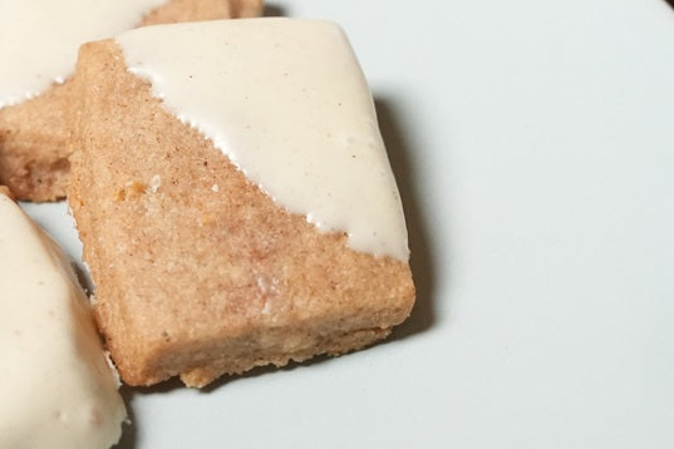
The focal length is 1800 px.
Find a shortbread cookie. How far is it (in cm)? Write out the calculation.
Position in the image: (235, 198)
Edges: (180, 25), (283, 364)
Size in pixels = sqrt((283 - 180)**2 + (364 - 25)**2) = 354 px
True size ~ 5.0 cm
Depth = focal length * true size / size in pixels = 1800 * 5.0 / 354 = 25.4 cm
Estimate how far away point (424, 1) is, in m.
0.31
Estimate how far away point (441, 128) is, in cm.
28.6
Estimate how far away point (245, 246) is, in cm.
25.0
